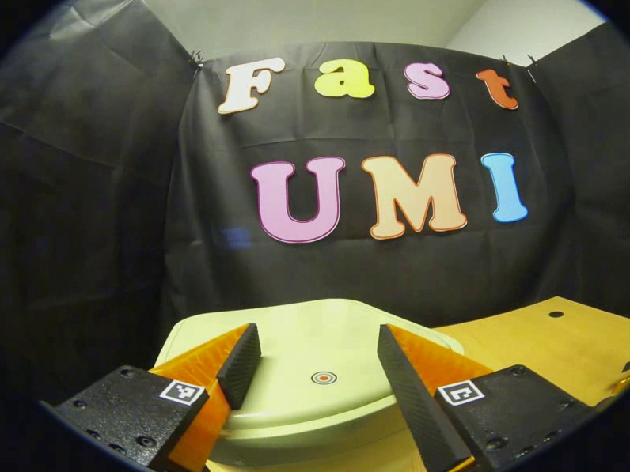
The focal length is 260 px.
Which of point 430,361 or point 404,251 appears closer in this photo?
point 430,361

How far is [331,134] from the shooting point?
743 mm

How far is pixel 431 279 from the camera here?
720 millimetres

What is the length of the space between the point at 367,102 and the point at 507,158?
57.1 centimetres

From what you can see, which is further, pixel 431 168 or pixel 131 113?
pixel 431 168

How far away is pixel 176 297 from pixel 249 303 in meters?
0.265

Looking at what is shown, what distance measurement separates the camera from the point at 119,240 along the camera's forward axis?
1.680ft

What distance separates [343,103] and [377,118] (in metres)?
0.132

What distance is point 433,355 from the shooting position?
95 millimetres

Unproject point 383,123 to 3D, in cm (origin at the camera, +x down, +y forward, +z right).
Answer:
(-42.4, 73.5, 22.8)

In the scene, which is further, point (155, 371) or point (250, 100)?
point (250, 100)

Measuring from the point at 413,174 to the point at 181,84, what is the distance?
93.0 centimetres

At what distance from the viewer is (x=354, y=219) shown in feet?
2.443

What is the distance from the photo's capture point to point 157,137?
63.2 centimetres

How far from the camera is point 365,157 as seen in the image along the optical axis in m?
0.739

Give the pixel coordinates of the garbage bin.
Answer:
(322, 398)

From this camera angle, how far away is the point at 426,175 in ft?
2.371

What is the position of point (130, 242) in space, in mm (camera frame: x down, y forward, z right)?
(30, 558, -514)
